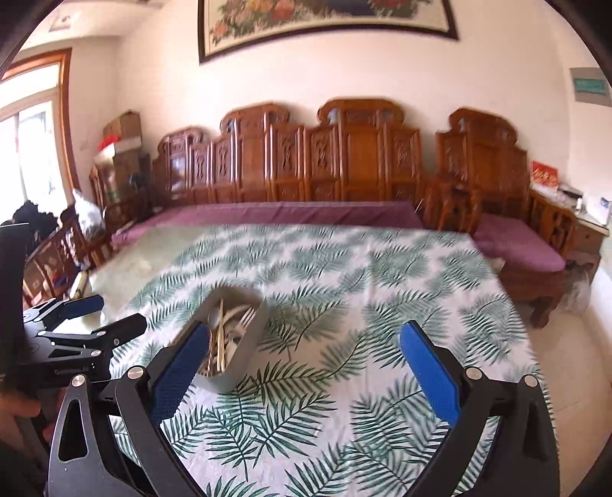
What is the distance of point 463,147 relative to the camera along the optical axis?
106.1 centimetres

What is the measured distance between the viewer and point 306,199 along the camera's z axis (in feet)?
4.72

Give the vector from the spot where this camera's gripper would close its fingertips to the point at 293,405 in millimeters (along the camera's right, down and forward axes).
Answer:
(-16, 175, 163)

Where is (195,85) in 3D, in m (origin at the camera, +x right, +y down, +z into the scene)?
(-0.849, -1.350, 1.321)

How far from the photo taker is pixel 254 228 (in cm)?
85.1

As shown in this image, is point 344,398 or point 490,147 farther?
point 490,147

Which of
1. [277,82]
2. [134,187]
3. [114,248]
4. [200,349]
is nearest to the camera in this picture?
[200,349]

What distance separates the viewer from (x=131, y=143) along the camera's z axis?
1466mm

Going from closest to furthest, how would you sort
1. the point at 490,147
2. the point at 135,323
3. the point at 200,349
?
the point at 200,349
the point at 135,323
the point at 490,147

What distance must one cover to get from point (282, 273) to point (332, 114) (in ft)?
3.73

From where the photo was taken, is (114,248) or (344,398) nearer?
(344,398)

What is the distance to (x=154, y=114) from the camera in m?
1.50

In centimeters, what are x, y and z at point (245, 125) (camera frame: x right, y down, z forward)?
(-40.2, -89.9, 138.3)

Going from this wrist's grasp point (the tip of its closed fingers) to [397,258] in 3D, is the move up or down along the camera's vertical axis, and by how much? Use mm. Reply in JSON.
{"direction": "up", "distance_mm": 36}

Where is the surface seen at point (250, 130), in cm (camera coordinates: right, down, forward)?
(-36.4, -85.7, 138.8)

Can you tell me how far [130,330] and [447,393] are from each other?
0.20 meters

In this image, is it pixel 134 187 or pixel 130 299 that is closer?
pixel 130 299

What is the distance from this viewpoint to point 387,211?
3.872 feet

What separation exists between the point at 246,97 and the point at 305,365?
1654mm

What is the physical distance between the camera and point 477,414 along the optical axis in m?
0.04

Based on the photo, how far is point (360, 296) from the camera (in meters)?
0.49

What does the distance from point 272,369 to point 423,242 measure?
0.57 meters

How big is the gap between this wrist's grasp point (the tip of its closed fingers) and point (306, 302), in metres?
0.36

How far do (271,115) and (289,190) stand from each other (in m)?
0.52

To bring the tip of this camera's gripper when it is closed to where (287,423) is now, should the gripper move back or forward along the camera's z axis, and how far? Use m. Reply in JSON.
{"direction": "forward", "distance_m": 0.138}

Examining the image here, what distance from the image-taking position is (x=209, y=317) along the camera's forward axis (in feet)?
1.43

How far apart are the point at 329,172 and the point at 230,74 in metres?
1.06
